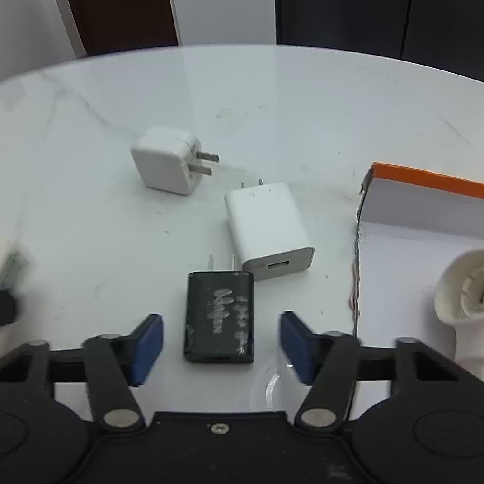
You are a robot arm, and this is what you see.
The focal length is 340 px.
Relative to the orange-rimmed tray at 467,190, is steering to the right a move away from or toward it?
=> Toward.
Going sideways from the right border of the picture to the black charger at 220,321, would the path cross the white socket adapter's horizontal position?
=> Yes.
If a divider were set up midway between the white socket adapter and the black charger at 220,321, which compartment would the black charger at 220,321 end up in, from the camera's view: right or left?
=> Left.
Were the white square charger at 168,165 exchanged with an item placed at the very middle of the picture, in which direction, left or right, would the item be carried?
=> Left.
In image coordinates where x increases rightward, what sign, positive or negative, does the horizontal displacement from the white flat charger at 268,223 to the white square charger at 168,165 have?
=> Negative.
